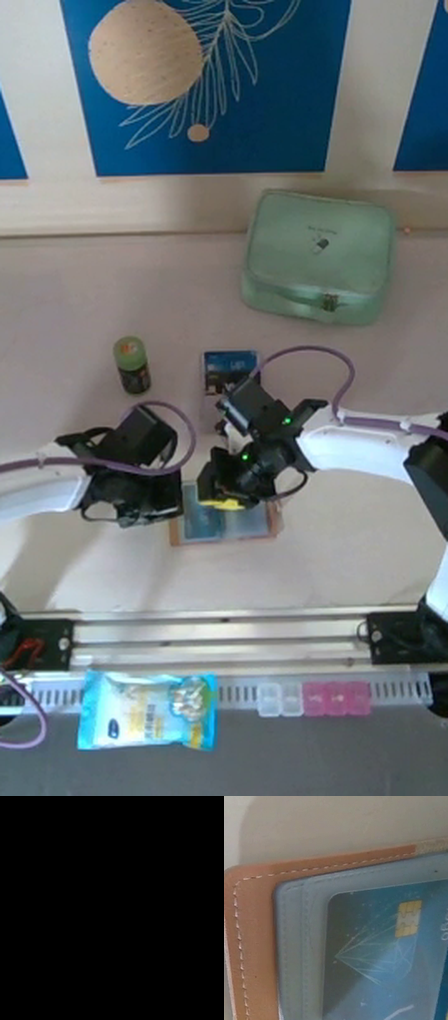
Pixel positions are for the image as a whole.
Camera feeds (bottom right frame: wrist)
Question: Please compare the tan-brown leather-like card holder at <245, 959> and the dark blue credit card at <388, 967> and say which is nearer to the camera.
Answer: The tan-brown leather-like card holder sits closer.

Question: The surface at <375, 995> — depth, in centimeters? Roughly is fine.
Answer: Approximately 10 cm.

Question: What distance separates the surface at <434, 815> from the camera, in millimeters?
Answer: The surface at <434, 815> sits about 108 mm away.

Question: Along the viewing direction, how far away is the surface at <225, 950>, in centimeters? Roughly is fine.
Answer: Approximately 8 cm.

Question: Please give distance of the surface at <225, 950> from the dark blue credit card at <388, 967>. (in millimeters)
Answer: The distance is about 50 mm.

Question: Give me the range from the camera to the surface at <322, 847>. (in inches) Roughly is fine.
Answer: It's 4 in away.

